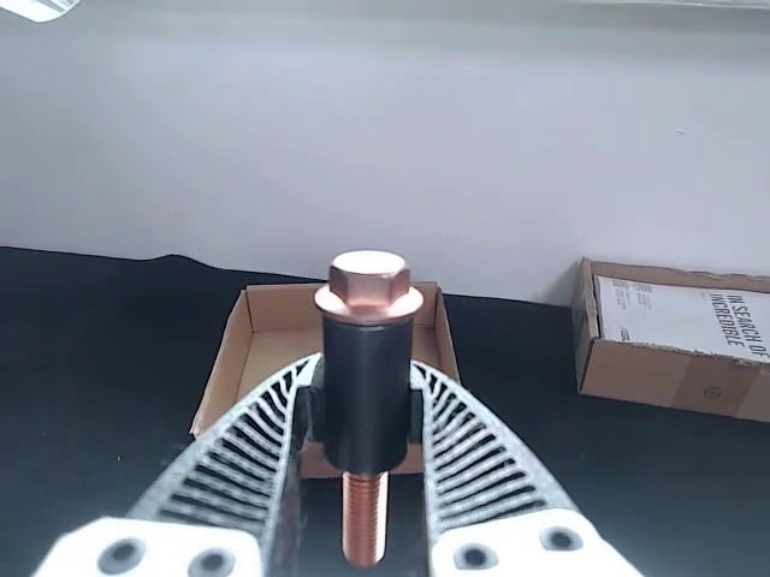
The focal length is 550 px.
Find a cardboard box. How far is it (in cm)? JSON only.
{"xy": [273, 323], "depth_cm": 46.5}
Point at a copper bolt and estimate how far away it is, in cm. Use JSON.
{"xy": [365, 492], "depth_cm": 13.2}
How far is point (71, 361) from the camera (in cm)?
45.5
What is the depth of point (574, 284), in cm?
48.5
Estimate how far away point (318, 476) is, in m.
0.343
